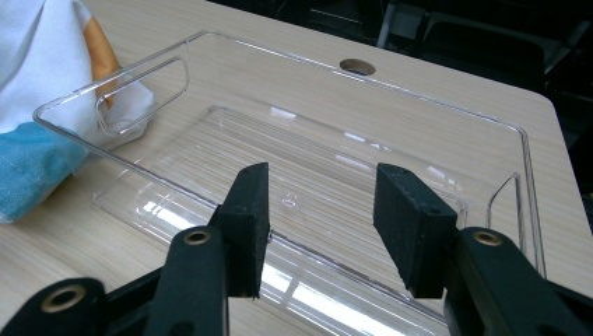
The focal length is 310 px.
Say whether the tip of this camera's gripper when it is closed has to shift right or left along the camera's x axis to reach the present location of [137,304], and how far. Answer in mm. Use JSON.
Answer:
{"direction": "left", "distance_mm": 42}

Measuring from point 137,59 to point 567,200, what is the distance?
478 mm

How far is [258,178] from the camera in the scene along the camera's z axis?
0.090m

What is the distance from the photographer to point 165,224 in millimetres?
211

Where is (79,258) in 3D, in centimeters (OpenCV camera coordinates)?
(-13.6, 5.7, 18.9)

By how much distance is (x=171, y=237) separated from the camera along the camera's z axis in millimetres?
205

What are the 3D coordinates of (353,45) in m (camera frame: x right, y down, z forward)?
(0.089, -0.189, 0.469)

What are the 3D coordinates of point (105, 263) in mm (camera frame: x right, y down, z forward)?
(-118, 60, 188)

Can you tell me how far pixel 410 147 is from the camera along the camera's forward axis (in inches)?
11.09

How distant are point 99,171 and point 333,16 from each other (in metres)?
2.282

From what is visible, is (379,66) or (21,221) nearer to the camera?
(21,221)

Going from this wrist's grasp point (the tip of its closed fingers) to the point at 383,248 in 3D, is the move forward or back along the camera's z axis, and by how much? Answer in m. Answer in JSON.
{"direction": "forward", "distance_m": 0.102}

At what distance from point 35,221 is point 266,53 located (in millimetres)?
207

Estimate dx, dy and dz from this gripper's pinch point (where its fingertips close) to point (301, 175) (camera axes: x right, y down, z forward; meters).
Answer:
(-0.004, 0.000, 0.146)

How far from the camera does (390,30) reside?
1560mm

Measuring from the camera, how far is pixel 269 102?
0.333 metres

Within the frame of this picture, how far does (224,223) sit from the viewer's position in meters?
0.072

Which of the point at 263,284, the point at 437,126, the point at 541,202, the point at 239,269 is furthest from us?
the point at 541,202

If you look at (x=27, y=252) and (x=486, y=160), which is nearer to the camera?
(x=27, y=252)

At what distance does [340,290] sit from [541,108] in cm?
37.7

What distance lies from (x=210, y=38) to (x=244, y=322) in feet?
0.745

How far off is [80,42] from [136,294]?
21.2cm

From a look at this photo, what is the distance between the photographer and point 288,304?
0.593 feet

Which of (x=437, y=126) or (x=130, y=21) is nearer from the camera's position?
(x=437, y=126)

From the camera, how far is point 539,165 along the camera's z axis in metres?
0.298

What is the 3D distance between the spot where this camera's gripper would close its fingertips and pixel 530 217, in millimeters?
113

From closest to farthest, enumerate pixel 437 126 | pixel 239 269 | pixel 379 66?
pixel 239 269 → pixel 437 126 → pixel 379 66
